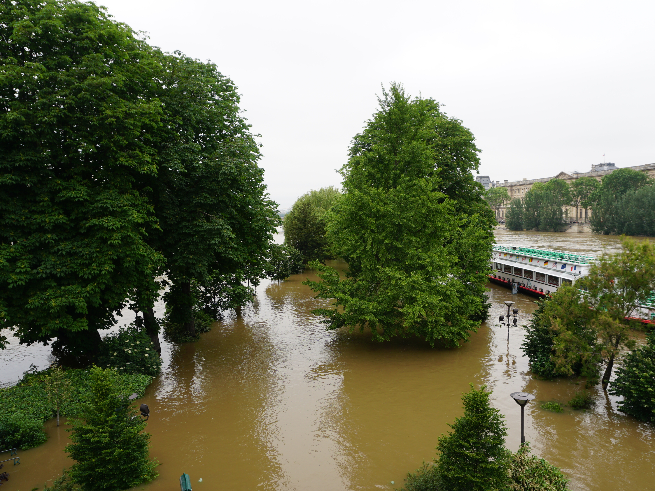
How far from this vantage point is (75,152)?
44.9 feet

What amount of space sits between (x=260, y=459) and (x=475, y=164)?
24705 mm

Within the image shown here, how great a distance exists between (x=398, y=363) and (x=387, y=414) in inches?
188

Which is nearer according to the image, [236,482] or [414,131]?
[236,482]

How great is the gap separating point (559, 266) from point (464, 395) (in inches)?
1096

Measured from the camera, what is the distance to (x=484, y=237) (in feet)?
83.5

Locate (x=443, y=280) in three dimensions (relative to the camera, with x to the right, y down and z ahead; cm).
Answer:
(509, 153, 1752)

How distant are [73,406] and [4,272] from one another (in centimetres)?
448

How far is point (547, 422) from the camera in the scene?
12462 millimetres

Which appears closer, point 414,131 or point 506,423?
point 506,423

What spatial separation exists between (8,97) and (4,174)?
2407 mm

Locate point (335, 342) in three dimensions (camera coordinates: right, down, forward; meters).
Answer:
(0.44, 5.10, 21.22)

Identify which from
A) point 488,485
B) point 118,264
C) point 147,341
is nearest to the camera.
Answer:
point 488,485

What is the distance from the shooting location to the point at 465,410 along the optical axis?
8.46 meters

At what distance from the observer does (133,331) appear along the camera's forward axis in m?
17.0

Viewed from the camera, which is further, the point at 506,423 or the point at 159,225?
the point at 159,225

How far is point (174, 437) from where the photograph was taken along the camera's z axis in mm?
12061

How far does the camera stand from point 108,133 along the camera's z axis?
1351 cm

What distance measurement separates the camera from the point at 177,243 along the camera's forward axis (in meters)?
16.8

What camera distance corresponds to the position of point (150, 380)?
592 inches

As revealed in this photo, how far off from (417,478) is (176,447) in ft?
22.0

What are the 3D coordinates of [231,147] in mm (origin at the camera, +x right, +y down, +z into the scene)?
(-3953, -4074, 16929)

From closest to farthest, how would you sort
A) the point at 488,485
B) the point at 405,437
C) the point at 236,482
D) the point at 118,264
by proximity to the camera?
the point at 488,485, the point at 236,482, the point at 405,437, the point at 118,264
